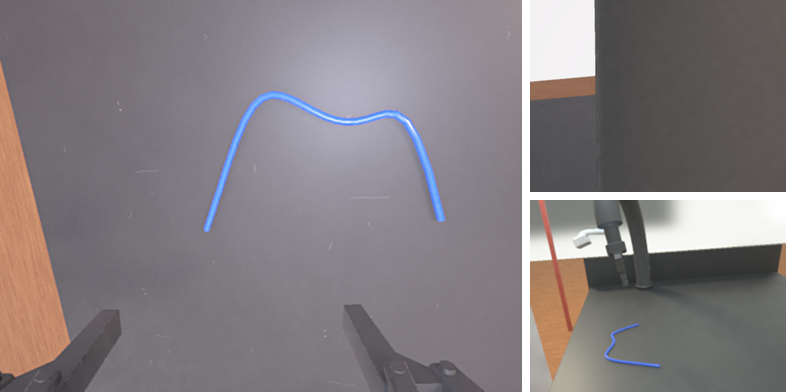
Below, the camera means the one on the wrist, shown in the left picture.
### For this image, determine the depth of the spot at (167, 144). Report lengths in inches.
13.8in

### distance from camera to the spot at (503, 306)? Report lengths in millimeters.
305mm

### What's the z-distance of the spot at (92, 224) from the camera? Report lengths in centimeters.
42.4cm

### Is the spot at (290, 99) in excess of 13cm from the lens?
yes

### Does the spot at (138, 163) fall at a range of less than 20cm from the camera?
no

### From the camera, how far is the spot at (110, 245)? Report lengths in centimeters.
42.8cm

